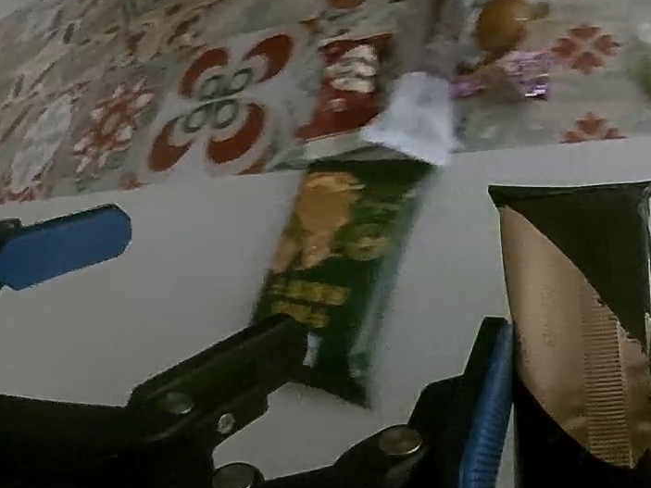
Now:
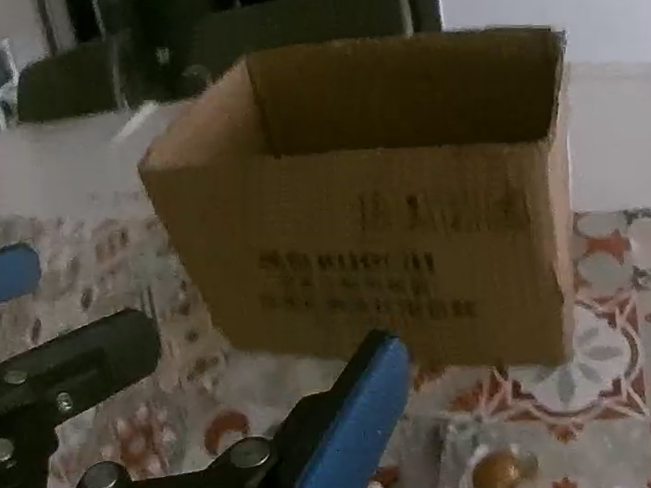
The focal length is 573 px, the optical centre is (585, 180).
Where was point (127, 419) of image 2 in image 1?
[102, 106]
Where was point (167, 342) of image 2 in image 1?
[148, 23]
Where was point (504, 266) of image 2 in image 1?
out of view
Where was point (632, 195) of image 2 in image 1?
out of view
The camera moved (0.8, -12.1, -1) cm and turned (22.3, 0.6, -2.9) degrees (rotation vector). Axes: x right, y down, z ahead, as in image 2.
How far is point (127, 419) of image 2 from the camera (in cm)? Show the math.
Same point in image 1: (102, 106)
Lens distortion: too large to triangulate
Depth ~ 26.3 cm
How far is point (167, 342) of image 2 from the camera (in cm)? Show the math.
Same point in image 1: (148, 23)
Lens distortion: too large to triangulate
Depth ~ 32.6 cm
